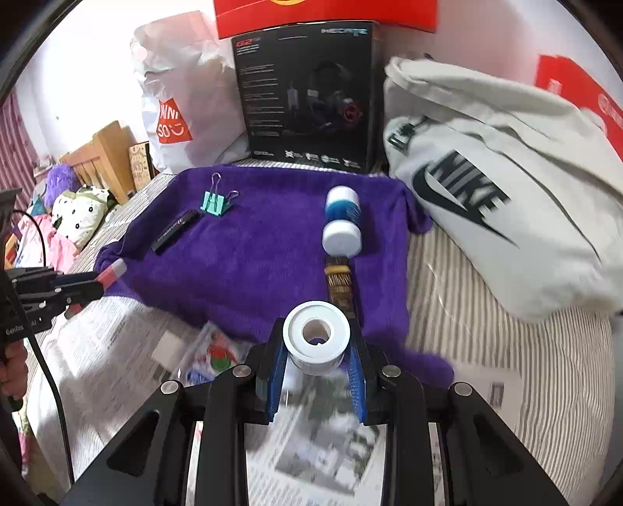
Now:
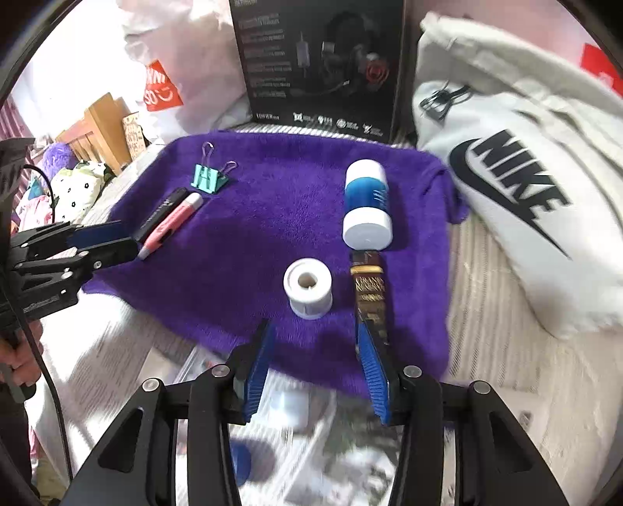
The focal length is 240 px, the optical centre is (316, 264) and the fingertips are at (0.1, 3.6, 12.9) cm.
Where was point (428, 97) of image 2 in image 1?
[394, 131]
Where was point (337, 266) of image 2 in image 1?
[319, 267]
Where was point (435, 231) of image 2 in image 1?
[397, 236]
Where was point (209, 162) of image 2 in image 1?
[217, 190]
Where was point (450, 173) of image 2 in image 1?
[413, 193]
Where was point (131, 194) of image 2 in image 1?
[146, 215]
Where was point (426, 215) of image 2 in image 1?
[392, 226]
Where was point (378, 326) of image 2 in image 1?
[347, 310]
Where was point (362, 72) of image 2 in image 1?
[340, 114]
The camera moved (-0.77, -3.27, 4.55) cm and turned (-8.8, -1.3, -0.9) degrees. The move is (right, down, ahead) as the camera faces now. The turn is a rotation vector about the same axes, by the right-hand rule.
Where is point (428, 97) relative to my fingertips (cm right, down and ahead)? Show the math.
In image 1: (394, 131)
Lens distortion: too large to triangulate
Estimated depth ≈ 18.9 cm
Right of the camera ≈ 12.0 cm
Down from the camera ≈ -18.0 cm
From the fingertips = (right, down, depth) - fingertips = (12.0, -18.0, 18.9) - (0.1, 3.6, 12.9) = (11.9, -21.6, 6.0) cm
Between the fingers? no
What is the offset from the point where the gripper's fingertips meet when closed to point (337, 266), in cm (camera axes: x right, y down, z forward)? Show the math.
In image 1: (319, 267)
Lens distortion: small
Corrected for the turn = (319, 267) rotated by (8.8, 1.3, 0.9) degrees = (325, 230)
Disparity in y = 230 - 266 = -36 px
Pixels from centre = 230 - 264 = -34 px
Depth = (focal length · move down - pixels from centre · move ahead) / disparity = (240 · (-3.27) - (-34) · 4.55) / (-36) = (-784.8 - (-154.7)) / (-36) = -630.1 / (-36) = 17.5 cm
Right of the camera = (x - centre x) · depth / focal length = (337 - 316) · 17.5 / 240 = 1.5 cm
Down from the camera = (y - centre y) · depth / focal length = (266 - 264) · 17.5 / 240 = 0.1 cm
From the fingertips = (right, down, depth) - fingertips = (1.5, 0.1, 17.5) - (0.1, 3.6, 12.9) = (1.4, -3.5, 4.6) cm
Between the fingers? no
